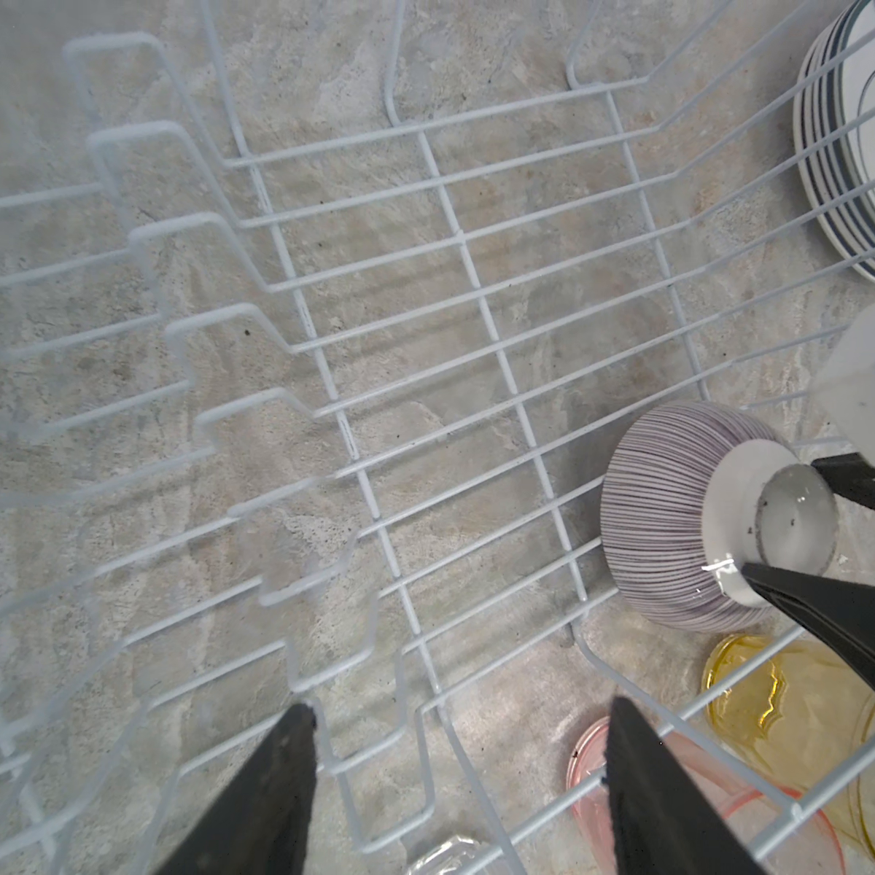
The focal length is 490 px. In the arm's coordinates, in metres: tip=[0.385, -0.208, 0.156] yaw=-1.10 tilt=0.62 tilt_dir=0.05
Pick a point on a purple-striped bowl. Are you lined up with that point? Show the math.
Purple-striped bowl: at (661, 522)
Where the gripper would land if lowered vertically: (362, 594)
Error right in the picture ≈ 0.125 m
Error up in the picture ≈ 0.032 m
Picture right, in the arm's axes = (cos(yaw), sin(yaw)) = (cos(-1.10), sin(-1.10)) = (0.454, -0.891)
Picture up, in the arm's axes = (-sin(yaw), cos(yaw)) = (0.891, 0.454)
Move = error right × picture right + error up × picture up = 0.125 × (0.454, -0.891) + 0.032 × (0.891, 0.454) = (0.085, -0.097) m
Target = tip + move = (0.385, -0.208) + (0.085, -0.097) = (0.470, -0.305) m
Distance to move = √(0.085² + (-0.097)²) = 0.129 m
Lined up (within 0.02 m)? 0.129 ≥ 0.02, so no
